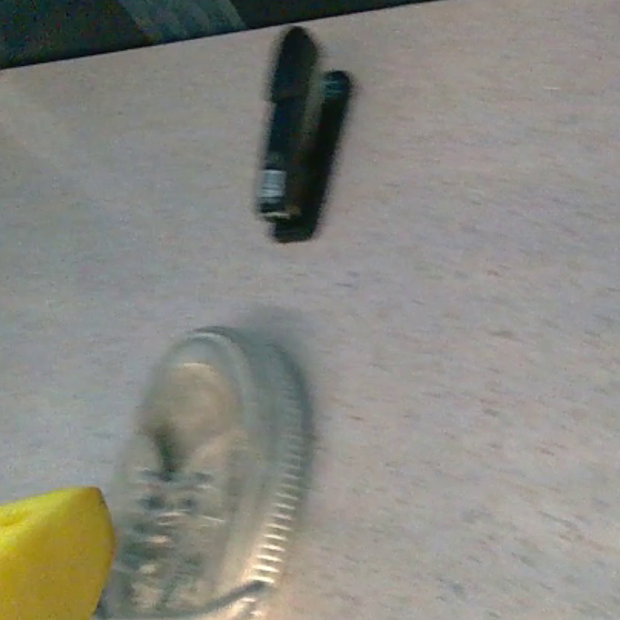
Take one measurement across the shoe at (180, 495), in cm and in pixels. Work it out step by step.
Real span: about 9.9 cm
Edges: (114, 479), (295, 524)
Apparent span = sqrt((295 - 114)^2 + (524 - 479)^2) = 187 px
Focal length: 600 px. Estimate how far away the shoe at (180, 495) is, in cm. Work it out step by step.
Distance = focal length * real span / apparent span = 600 * 9.9 / 187 = 31.8 cm
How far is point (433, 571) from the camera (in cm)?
28.2
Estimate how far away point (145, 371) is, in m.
0.411
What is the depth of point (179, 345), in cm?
34.0
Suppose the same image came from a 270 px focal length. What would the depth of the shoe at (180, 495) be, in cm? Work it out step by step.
Distance = focal length * real span / apparent span = 270 * 9.9 / 187 = 14.3 cm
